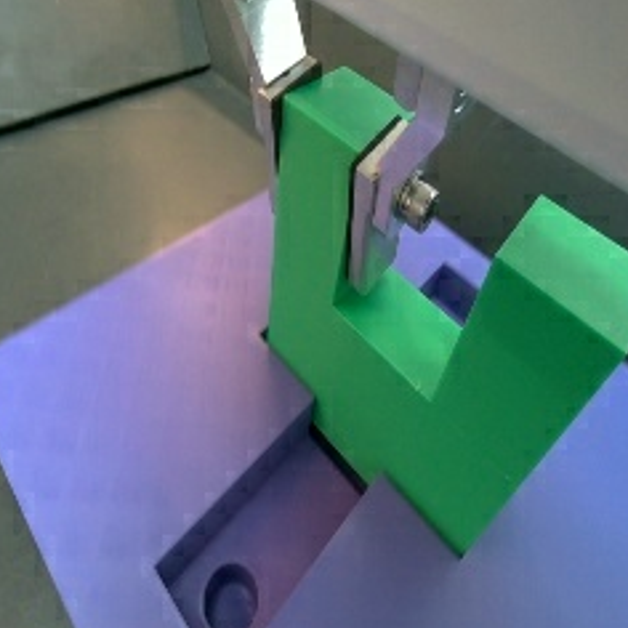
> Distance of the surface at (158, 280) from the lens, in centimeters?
19.3 cm or so.
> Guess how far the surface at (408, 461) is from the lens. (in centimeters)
I'd estimate 14.5 cm.
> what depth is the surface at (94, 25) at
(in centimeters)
37.9 cm, roughly.
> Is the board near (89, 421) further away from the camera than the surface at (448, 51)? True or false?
True.
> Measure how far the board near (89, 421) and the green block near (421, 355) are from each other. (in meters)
They're about 0.120 m apart.
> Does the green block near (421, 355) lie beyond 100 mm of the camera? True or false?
True.
